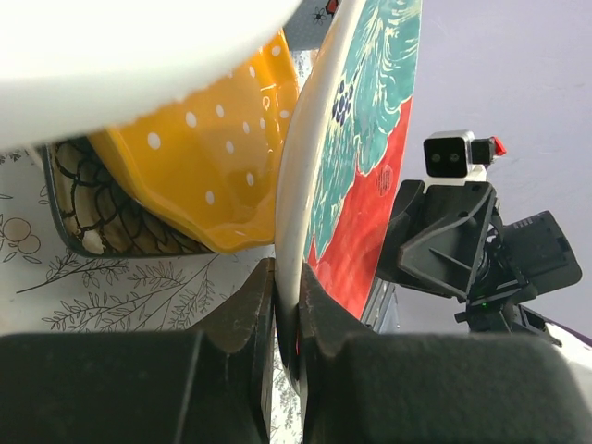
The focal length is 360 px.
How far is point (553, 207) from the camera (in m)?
0.552
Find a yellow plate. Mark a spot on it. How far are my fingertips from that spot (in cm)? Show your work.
Where the fingertips would meet: pixel (285, 269), depth ≈ 14.9 cm
Yellow plate: pixel (198, 161), depth ≈ 19.1 cm
Ahead = object depth - fingertip depth = 19.1 - 14.9 = 4.2 cm
Right of the fingertips ≈ -4.6 cm
Down from the fingertips ≈ -5.2 cm
Distance = √(ahead² + right² + down²) = √(4.2² + (-4.6)² + (-5.2)²) = 8.1 cm
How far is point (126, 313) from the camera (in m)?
0.186
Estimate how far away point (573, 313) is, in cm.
59.4
